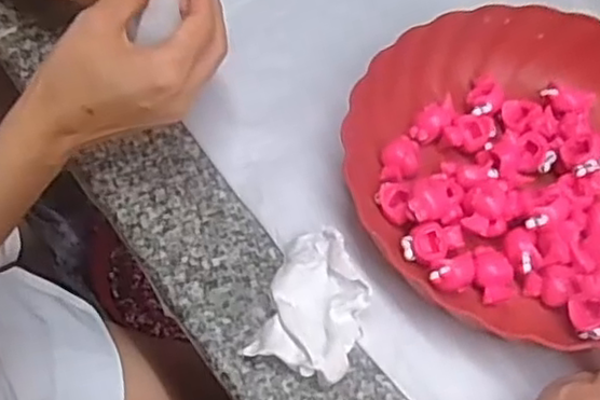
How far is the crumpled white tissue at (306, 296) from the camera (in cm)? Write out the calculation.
Edge pixels: (340, 232), (292, 369)
Physical size ≈ 8.6 cm
Apparent size = √((340 - 292)² + (369 - 232)²) = 145 px
Focal length ≈ 720 px
Depth = focal length · physical size / apparent size = 720 · 8.6 / 145 = 42.7 cm
